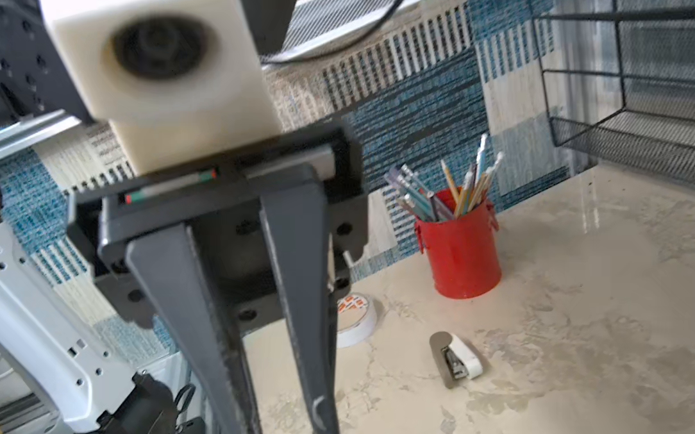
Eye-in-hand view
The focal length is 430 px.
the spot at pixel 310,234 to the small stapler at 456,356 dist (centimetres) = 39.1
straight-line distance the spot at pixel 185,170 to the spot at pixel 604,11 (centimetres) = 72.5
the spot at pixel 185,170 depth (centimetres) = 15.6
farther-by the spot at pixel 677,39 vs the small stapler at 456,356 (centimetres) = 13.8
distance to the spot at pixel 538,343 minus distance to the spot at pixel 310,234 (centimetres) = 34.9
